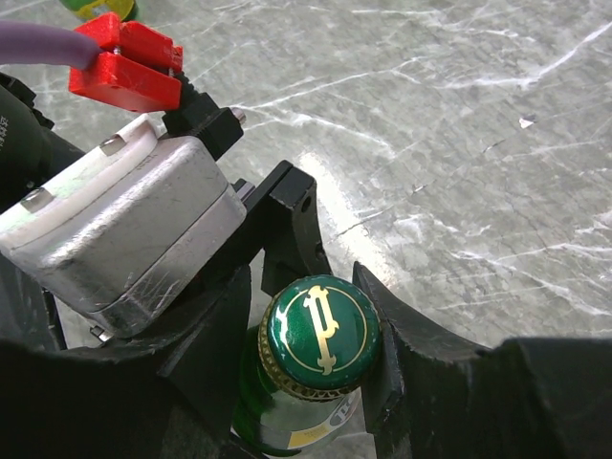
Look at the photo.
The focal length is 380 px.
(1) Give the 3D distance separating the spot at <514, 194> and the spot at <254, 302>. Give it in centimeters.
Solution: around 21.6 cm
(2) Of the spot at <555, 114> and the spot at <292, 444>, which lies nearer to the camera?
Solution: the spot at <292, 444>
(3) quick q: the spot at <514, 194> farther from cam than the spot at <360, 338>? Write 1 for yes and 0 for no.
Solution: 1
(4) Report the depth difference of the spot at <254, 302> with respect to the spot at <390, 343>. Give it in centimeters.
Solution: around 21.4 cm
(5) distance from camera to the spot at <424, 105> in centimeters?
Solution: around 32.3 cm
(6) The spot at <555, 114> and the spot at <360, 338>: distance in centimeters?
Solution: around 29.9 cm
